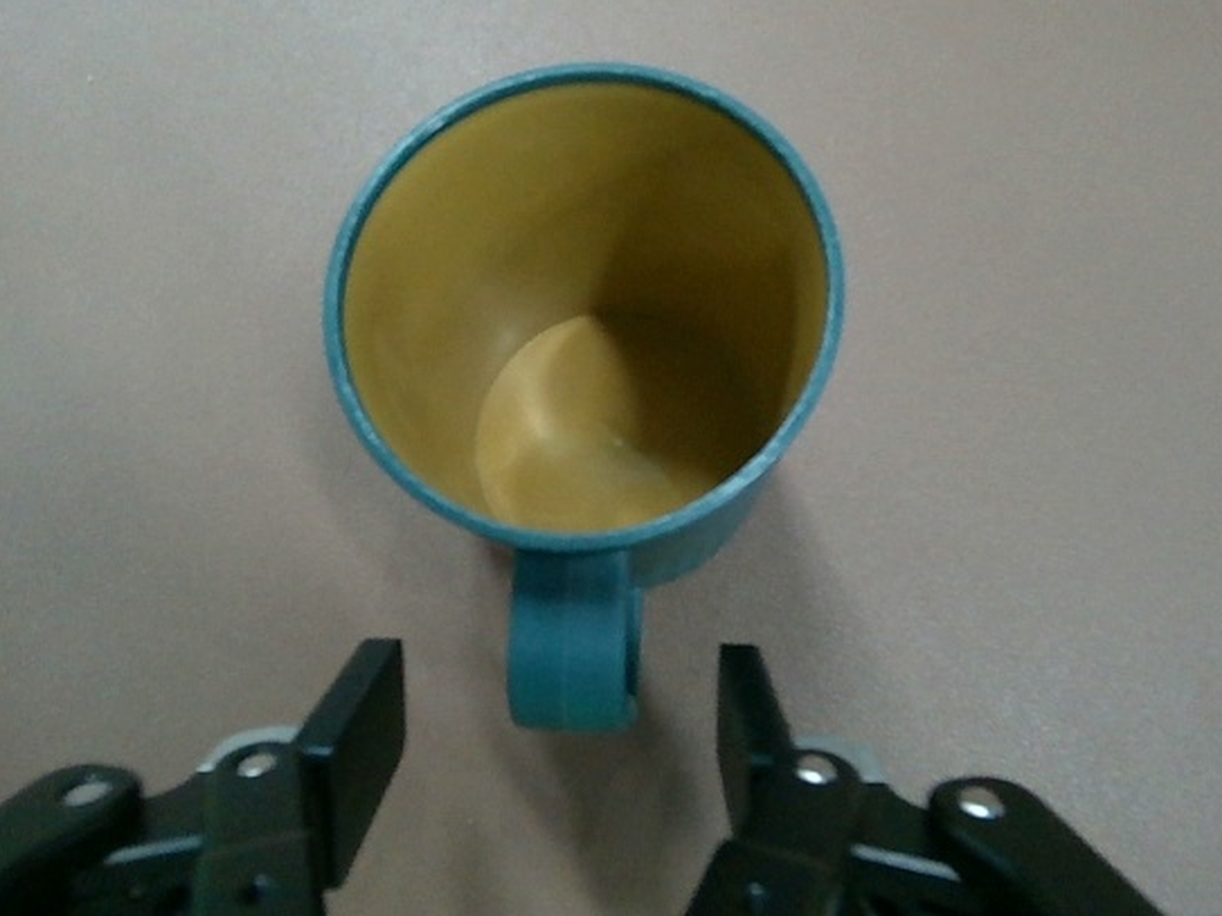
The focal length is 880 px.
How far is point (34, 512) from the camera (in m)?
0.230
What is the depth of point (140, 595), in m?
0.221
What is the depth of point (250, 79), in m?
0.274
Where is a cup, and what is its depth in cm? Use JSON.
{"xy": [586, 307], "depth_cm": 23.3}
